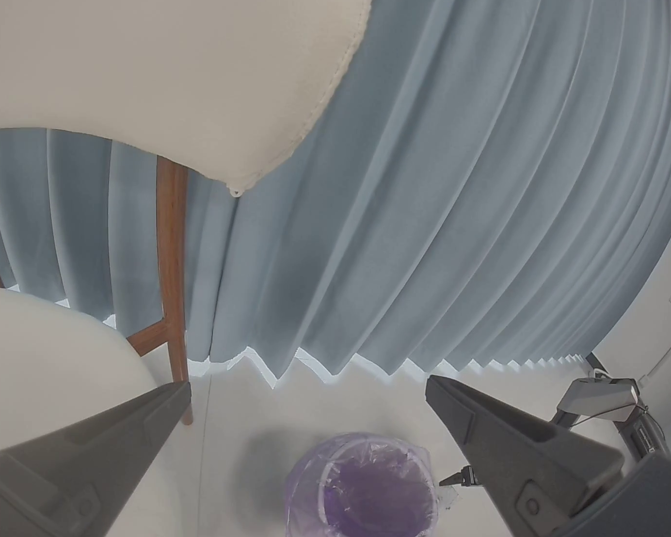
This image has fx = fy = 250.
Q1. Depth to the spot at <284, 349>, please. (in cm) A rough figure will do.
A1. 62 cm

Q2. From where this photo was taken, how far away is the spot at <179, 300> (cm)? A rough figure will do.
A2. 25 cm

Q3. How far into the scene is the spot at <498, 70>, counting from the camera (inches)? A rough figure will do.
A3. 14 in

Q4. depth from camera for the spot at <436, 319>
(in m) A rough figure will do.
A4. 0.69 m

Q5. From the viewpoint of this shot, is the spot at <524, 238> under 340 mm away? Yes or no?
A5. no

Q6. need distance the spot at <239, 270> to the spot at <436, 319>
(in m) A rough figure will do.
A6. 0.54 m

